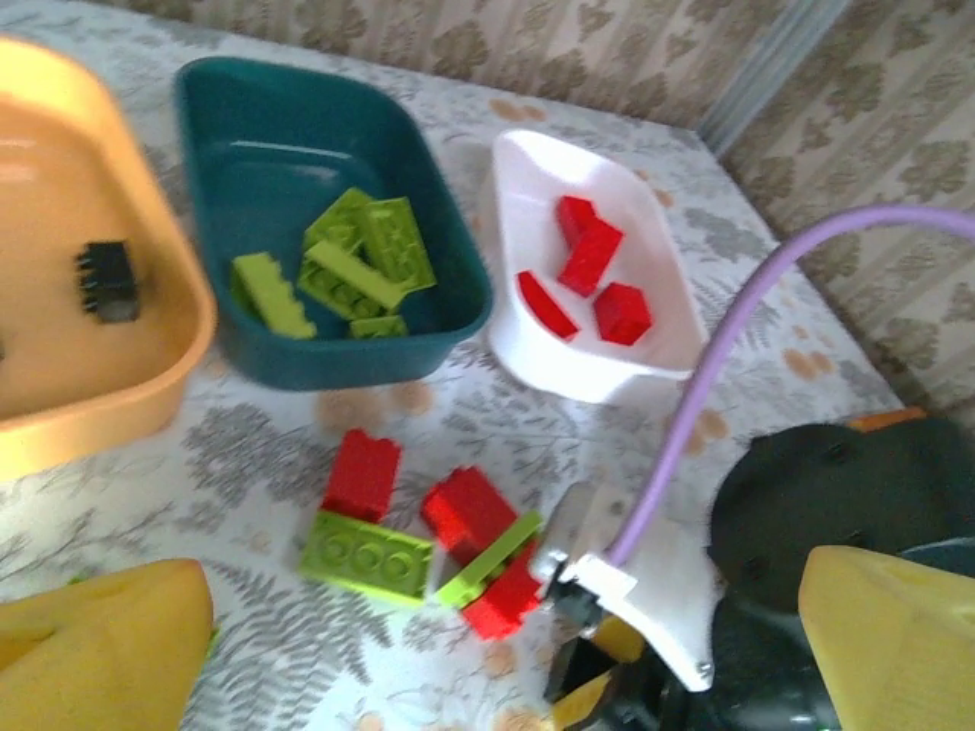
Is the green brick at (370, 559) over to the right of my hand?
no
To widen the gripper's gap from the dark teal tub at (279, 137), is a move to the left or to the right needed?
right
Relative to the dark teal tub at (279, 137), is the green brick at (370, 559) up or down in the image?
down
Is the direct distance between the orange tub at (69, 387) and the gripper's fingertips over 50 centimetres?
no
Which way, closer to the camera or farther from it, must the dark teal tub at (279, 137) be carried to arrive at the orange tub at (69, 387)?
closer
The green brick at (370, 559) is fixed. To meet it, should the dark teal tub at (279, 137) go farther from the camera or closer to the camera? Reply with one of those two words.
closer
